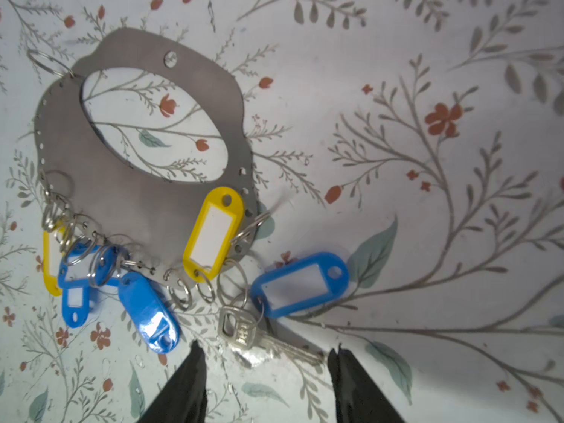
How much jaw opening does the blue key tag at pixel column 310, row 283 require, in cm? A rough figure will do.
2 centimeters

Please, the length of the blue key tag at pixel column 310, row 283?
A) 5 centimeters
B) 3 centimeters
A

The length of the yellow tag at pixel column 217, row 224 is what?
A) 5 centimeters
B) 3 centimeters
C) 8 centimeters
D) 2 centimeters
A

